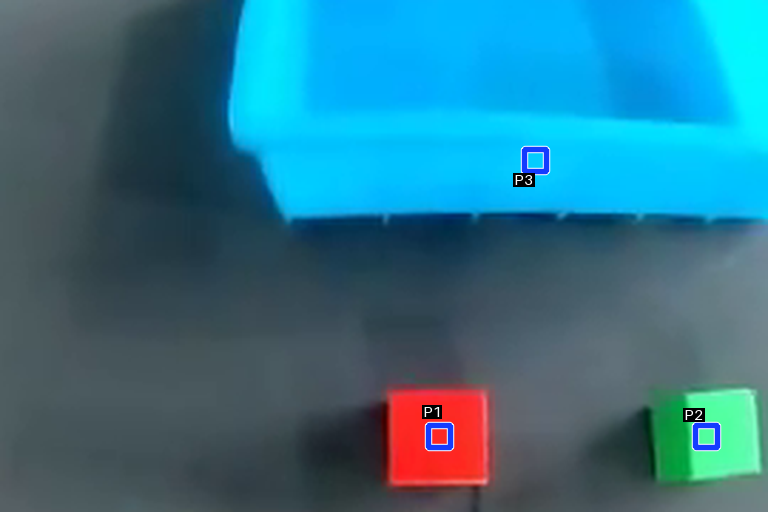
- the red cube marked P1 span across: 3 centimetres
